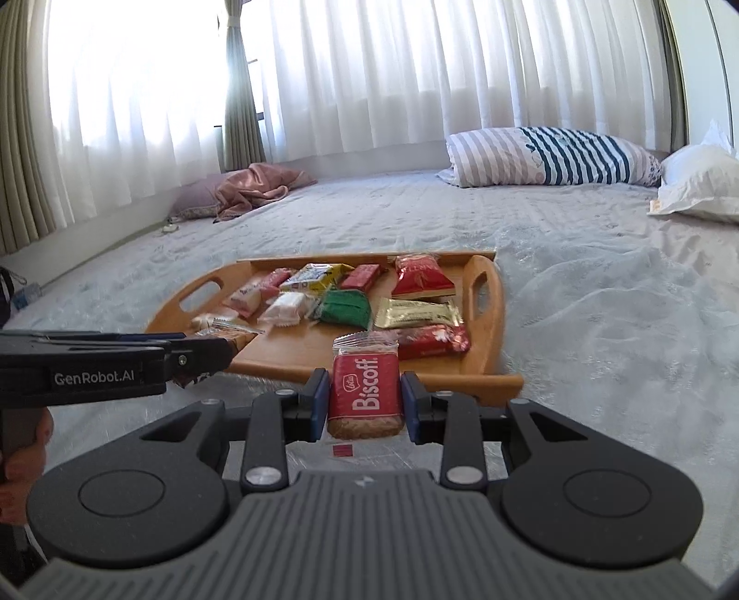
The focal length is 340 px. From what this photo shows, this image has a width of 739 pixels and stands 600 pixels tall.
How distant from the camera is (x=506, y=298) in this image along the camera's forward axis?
0.315 metres

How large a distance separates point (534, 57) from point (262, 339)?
5.535 feet

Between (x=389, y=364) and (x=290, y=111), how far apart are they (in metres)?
1.817

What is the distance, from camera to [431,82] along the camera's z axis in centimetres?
138.6

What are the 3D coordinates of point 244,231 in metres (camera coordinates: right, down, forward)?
(-0.314, -0.163, 0.846)

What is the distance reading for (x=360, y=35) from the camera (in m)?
1.343

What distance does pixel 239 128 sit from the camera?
1.522m

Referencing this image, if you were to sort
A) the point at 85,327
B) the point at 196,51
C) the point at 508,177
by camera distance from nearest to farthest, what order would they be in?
the point at 85,327 < the point at 508,177 < the point at 196,51

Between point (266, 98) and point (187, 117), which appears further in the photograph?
point (266, 98)

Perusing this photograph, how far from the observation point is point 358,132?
5.187 feet

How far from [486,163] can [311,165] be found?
3.290 ft

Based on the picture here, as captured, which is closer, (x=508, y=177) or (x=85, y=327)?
(x=85, y=327)

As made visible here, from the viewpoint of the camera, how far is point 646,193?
2.734 ft

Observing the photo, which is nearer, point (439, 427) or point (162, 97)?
point (439, 427)

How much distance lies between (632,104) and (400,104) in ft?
3.900

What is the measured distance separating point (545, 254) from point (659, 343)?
187 millimetres

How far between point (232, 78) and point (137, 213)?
863 millimetres

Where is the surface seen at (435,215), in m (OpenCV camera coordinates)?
(0.149, -0.168, 0.718)

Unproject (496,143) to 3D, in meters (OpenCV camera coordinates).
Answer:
(0.462, -0.532, 1.079)

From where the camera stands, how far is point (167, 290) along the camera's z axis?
0.450 m

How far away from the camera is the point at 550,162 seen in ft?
3.315

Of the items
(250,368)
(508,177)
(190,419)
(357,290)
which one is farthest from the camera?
(508,177)

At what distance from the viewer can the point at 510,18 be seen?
3.625 feet
